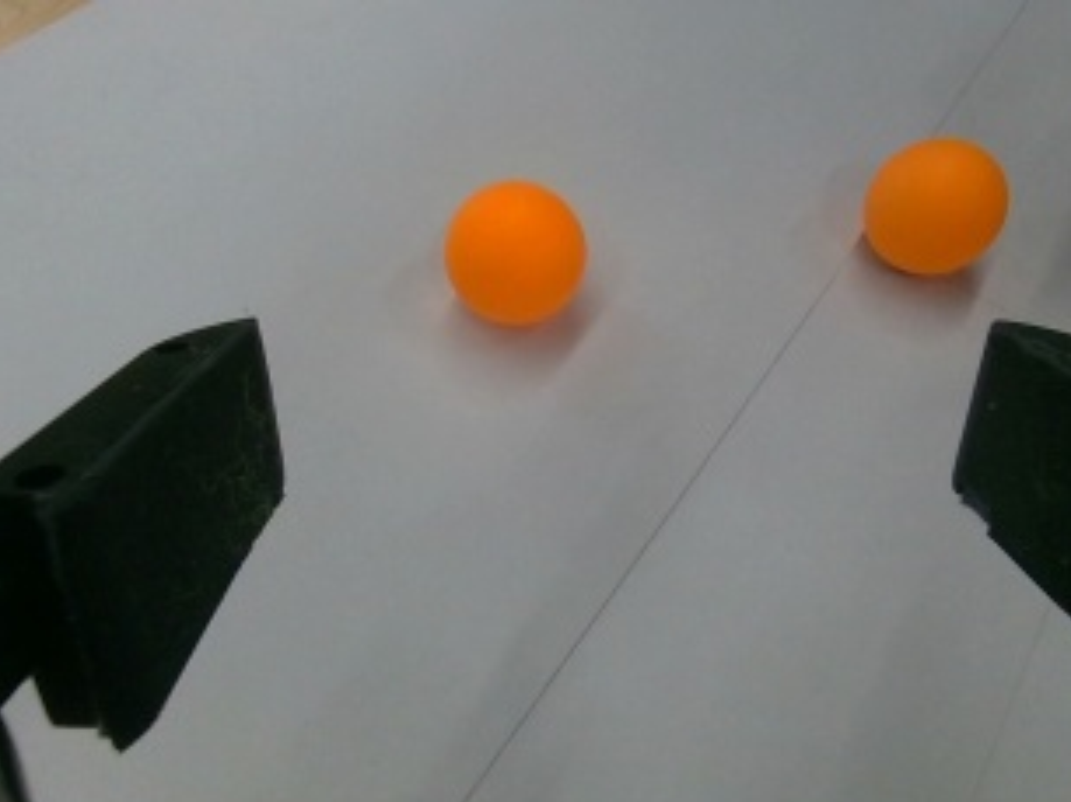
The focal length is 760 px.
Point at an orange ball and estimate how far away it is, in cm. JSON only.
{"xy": [939, 187], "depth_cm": 21.6}
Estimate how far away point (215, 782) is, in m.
0.164
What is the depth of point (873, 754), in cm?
17.3
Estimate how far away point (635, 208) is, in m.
0.254
